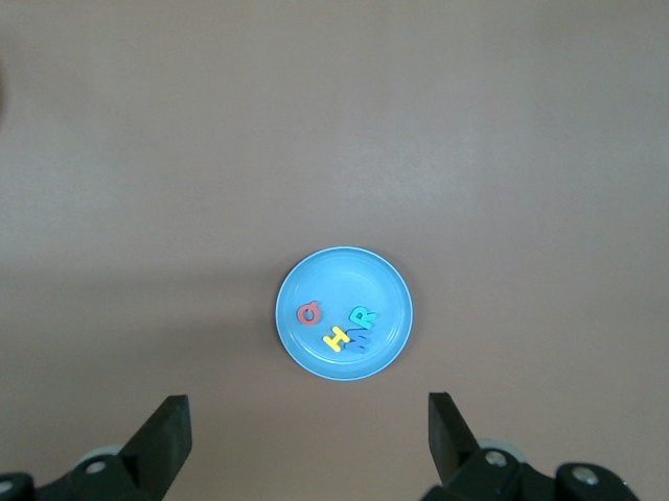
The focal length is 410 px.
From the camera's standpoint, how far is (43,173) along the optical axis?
1.941 feet

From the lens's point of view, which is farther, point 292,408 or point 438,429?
point 292,408

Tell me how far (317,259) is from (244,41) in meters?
0.328

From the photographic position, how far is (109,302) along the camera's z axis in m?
0.608

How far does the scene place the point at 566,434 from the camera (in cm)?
61.9

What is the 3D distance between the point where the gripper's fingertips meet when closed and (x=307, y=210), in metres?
0.447

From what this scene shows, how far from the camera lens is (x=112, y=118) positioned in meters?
0.584

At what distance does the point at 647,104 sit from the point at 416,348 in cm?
48.2

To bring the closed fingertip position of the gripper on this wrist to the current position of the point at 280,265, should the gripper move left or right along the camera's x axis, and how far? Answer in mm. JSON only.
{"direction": "left", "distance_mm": 72}

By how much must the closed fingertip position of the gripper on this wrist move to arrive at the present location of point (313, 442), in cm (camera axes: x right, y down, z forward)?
(-2.6, 23.6, 46.2)

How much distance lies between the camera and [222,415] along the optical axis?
2.044ft

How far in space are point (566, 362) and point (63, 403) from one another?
77.7 centimetres

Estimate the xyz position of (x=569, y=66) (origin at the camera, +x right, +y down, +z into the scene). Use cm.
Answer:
(33.0, -26.5, 56.9)

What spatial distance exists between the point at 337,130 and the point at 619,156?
410 mm

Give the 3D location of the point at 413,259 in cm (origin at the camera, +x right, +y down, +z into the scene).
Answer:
(11.3, 1.1, 59.7)

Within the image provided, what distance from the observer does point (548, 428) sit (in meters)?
0.619

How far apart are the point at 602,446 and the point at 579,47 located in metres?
0.597

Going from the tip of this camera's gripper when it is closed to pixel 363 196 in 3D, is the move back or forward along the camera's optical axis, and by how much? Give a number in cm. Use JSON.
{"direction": "forward", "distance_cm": 42.6}

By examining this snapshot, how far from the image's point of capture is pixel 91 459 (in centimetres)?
10.4

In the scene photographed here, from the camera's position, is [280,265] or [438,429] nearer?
[438,429]

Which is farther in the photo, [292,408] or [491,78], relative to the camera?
[292,408]

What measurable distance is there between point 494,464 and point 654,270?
0.656m

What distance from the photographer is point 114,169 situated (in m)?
0.590

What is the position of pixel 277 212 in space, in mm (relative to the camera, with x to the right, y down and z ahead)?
(-87, -58, 593)

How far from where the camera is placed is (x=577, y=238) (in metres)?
0.591
